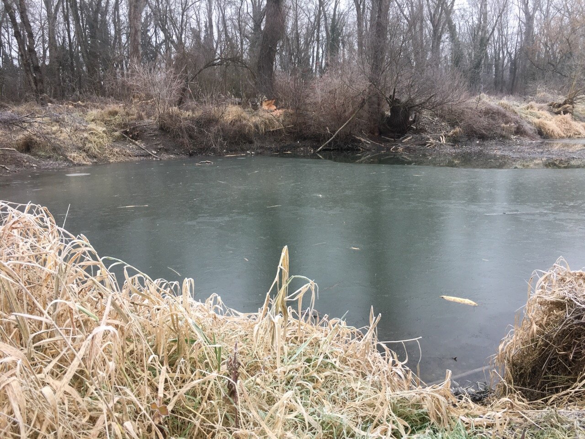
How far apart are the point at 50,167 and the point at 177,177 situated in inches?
126

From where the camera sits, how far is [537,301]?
6.73 ft

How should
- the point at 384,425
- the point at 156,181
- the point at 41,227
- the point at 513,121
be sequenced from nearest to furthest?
the point at 384,425
the point at 41,227
the point at 156,181
the point at 513,121

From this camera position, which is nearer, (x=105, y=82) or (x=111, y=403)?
(x=111, y=403)

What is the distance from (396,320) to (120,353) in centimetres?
187

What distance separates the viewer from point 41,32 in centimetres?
2170

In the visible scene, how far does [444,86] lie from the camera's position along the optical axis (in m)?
12.2

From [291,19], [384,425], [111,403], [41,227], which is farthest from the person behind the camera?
[291,19]

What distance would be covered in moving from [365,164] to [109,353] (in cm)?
885

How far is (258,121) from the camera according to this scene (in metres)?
12.9

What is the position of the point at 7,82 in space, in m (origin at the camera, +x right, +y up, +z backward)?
(-11.26, 5.41, -17.78)

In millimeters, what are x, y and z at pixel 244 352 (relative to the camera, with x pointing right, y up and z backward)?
(-192, -527, -1787)

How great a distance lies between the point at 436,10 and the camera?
85.3 ft

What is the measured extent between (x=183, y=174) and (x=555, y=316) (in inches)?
295

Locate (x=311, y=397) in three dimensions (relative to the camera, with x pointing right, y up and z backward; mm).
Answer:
(69, -635, -1609)

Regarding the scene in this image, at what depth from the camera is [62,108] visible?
12.1 meters

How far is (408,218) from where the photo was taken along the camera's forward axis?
16.9ft

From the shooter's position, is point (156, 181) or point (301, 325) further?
point (156, 181)

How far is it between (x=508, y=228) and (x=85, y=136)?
950cm

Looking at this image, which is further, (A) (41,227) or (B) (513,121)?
(B) (513,121)

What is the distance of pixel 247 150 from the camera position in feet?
41.5

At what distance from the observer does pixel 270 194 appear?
6.66 meters

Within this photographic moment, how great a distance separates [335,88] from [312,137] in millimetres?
1620
